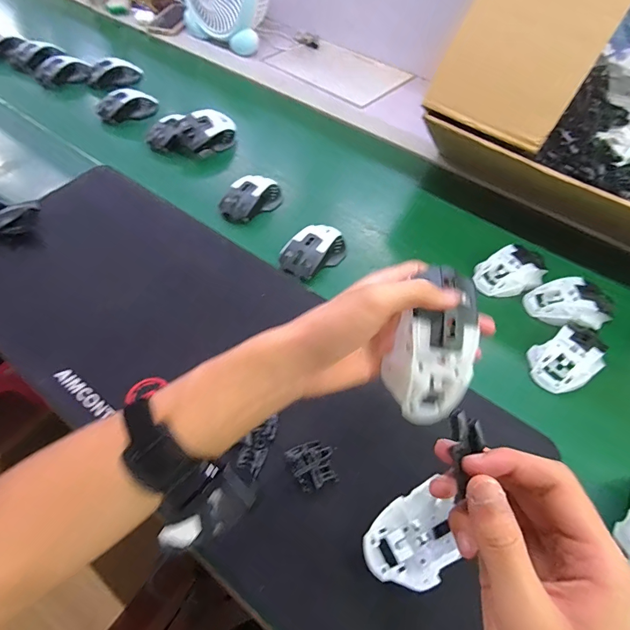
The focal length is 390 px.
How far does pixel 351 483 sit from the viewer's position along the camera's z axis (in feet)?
1.33

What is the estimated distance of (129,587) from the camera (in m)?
0.59

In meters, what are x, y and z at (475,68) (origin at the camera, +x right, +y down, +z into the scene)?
(0.226, -0.348, 0.554)

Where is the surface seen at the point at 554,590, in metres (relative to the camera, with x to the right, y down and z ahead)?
(0.112, 0.128, 0.184)

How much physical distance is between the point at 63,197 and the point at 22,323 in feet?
0.70

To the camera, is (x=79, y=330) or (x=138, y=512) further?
(x=79, y=330)

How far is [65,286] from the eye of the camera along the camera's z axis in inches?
21.68

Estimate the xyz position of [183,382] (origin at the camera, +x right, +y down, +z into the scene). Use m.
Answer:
(-0.090, 0.046, 0.269)

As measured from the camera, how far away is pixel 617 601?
17.1 cm

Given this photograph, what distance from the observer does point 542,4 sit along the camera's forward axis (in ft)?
1.68

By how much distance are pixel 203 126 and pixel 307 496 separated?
638 mm

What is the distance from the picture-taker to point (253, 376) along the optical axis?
0.27 metres

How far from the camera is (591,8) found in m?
0.50

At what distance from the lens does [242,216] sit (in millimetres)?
619

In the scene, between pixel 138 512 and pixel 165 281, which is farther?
pixel 165 281

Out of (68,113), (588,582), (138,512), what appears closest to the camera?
(588,582)

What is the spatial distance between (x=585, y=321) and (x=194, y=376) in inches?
20.45

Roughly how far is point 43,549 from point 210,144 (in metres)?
0.68

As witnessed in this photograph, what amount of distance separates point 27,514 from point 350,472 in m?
0.28

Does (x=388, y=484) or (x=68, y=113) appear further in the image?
(x=68, y=113)

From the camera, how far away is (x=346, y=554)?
37.6 cm

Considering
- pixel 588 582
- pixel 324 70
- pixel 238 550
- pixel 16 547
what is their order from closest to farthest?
pixel 588 582
pixel 16 547
pixel 238 550
pixel 324 70

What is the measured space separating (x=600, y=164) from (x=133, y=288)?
2.267 feet
